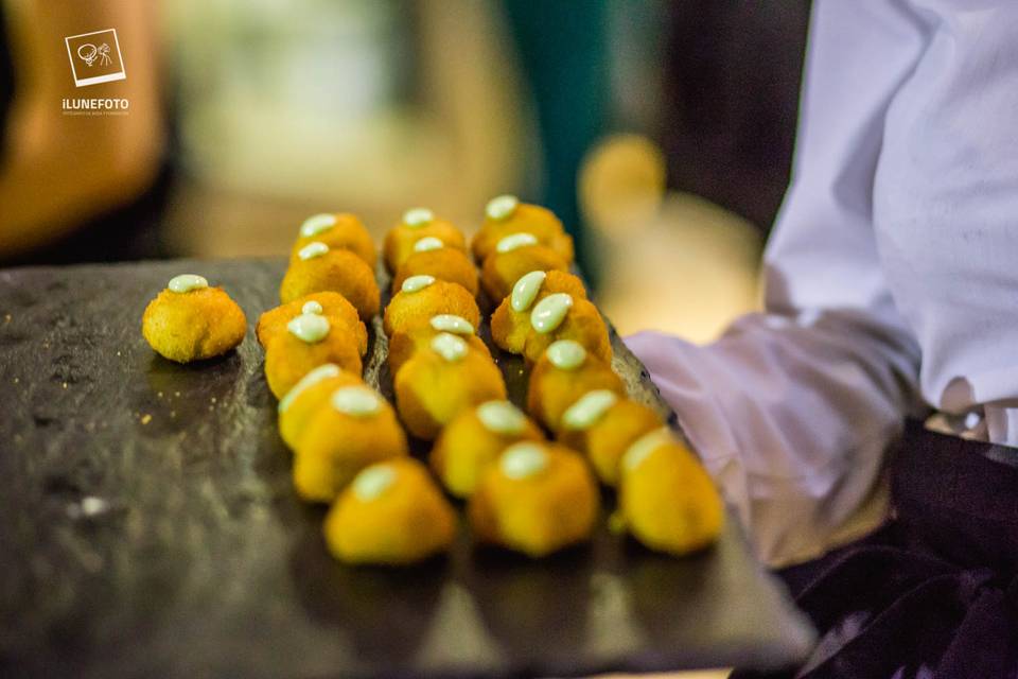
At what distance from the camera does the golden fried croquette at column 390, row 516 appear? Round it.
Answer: 41 cm.
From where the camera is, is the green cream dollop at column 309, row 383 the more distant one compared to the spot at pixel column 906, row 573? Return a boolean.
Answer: False
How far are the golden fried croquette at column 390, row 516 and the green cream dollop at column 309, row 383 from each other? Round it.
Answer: 8 cm.
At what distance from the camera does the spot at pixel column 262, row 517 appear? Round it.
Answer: 44 cm.
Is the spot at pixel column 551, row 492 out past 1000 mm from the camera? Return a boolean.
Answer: False
